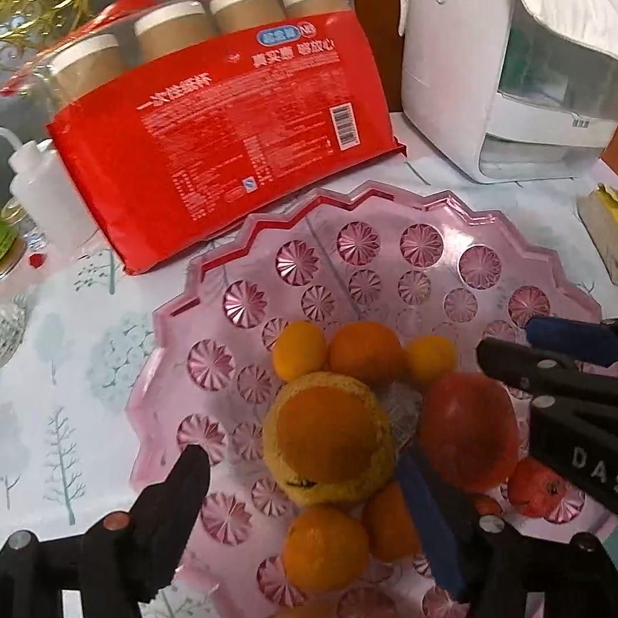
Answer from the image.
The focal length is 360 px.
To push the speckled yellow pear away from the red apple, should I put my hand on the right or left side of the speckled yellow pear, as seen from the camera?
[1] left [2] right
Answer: 2
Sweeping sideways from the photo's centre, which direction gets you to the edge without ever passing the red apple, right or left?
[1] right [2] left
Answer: 2
